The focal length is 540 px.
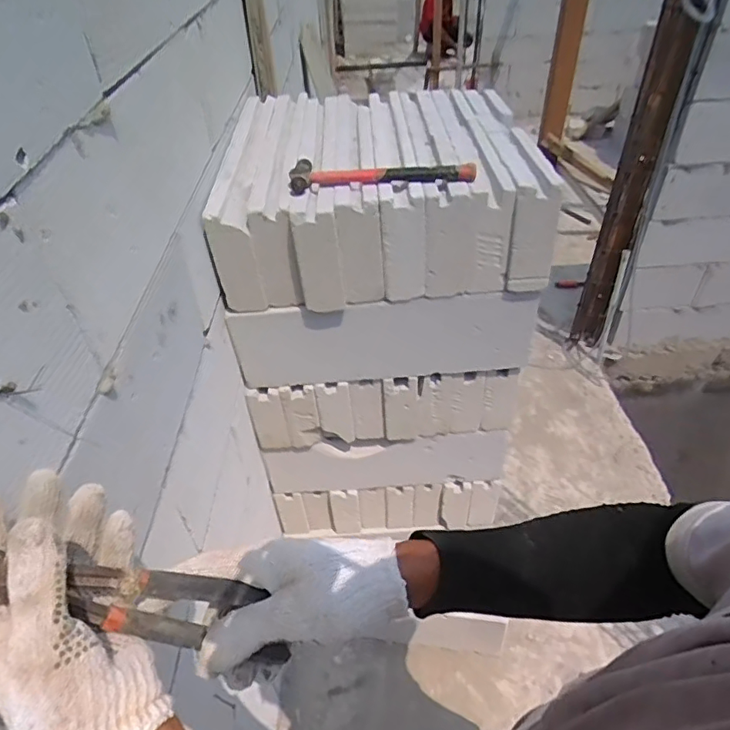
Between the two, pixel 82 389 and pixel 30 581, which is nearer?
pixel 30 581

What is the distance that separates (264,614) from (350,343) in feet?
2.42

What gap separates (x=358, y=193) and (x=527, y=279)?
33.6cm

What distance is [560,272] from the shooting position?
248.5 centimetres

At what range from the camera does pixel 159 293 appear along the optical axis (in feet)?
2.29

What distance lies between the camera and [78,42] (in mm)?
513

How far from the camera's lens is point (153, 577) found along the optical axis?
338 millimetres

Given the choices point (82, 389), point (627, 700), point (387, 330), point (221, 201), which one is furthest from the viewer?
point (387, 330)

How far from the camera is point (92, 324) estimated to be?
0.53 m

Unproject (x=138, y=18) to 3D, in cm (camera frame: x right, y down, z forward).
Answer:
(-27.3, -41.8, 64.8)

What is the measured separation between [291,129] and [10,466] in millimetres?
872

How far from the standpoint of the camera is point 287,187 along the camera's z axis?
34.95 inches

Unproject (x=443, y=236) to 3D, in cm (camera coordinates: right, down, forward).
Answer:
(13.1, -21.3, 89.3)

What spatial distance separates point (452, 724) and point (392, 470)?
64.5 centimetres

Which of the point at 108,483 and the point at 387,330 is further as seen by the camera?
the point at 387,330

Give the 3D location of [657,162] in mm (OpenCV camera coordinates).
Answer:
(982, -679, 1806)

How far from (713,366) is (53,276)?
2.50 m

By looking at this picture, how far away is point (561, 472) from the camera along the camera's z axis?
71.48 inches

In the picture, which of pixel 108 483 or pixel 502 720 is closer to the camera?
pixel 108 483

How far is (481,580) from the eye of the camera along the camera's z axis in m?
0.40

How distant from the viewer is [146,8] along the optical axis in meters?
0.67

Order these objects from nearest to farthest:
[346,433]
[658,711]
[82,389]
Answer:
1. [658,711]
2. [82,389]
3. [346,433]

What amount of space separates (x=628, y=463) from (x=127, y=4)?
180.5 centimetres
